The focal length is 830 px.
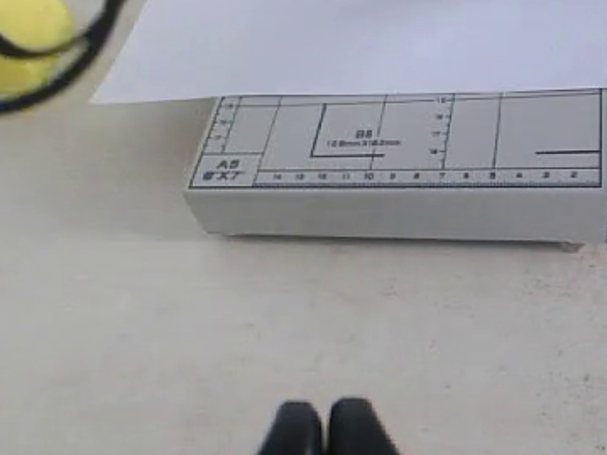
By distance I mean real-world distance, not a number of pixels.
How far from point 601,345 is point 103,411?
0.202 m

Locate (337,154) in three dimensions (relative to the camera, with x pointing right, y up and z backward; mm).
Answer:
(14, 31, -356)

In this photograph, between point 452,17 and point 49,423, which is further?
point 452,17

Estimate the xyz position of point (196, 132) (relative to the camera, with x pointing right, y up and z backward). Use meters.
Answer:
(-0.057, 0.051, -0.448)

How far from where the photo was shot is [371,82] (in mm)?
378

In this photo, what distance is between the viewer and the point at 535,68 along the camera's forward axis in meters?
0.356

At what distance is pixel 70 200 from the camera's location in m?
0.440

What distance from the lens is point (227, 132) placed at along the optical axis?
0.383 meters

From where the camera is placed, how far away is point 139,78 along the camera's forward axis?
0.428m

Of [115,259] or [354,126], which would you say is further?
[115,259]

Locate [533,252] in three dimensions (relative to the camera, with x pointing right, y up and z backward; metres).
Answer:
(0.096, -0.011, -0.344)

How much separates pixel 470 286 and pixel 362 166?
0.220 ft

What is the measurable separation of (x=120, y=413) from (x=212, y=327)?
52 millimetres

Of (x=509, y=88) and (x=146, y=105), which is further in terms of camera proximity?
(x=146, y=105)

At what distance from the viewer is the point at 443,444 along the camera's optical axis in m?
0.303

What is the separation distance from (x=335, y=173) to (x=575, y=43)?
119mm

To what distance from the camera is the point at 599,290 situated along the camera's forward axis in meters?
0.326

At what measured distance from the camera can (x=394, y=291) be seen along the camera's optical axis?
0.351 metres

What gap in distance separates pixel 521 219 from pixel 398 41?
0.366ft

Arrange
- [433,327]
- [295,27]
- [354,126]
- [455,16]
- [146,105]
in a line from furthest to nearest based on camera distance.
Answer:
[146,105], [295,27], [455,16], [354,126], [433,327]

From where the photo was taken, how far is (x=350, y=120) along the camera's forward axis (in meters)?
0.366

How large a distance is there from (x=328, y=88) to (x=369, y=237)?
2.81 inches

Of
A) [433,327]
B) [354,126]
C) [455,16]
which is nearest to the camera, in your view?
[433,327]
